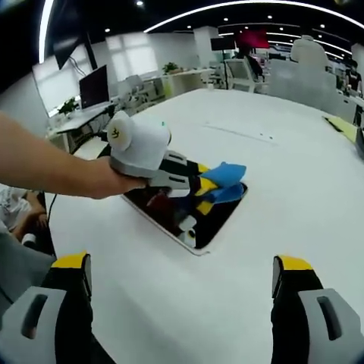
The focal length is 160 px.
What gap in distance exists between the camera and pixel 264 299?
0.142 metres

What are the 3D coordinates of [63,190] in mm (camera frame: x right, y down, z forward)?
(-158, 11, 171)

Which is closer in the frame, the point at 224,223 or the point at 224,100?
the point at 224,223

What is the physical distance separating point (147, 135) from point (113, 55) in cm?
521.8

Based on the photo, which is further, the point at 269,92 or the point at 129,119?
the point at 269,92

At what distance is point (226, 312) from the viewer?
142mm

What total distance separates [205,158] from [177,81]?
4369mm

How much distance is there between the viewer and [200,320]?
0.140 m

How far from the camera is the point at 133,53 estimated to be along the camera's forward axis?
11.837 ft

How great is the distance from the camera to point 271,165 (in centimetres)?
32.7

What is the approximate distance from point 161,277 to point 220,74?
5181mm

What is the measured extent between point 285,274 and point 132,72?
17.680 ft

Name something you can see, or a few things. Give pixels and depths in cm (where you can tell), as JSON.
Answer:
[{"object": "blue cloth", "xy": [224, 176], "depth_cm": 26.6}, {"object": "mirror", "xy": [184, 216]}]

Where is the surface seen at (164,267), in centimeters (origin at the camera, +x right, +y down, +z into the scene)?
(-2.4, 12.2, 20.4)

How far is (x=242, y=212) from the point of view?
25.2cm

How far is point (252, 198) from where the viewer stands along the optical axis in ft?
0.880

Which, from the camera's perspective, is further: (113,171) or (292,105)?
(292,105)

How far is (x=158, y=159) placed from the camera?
0.622 feet
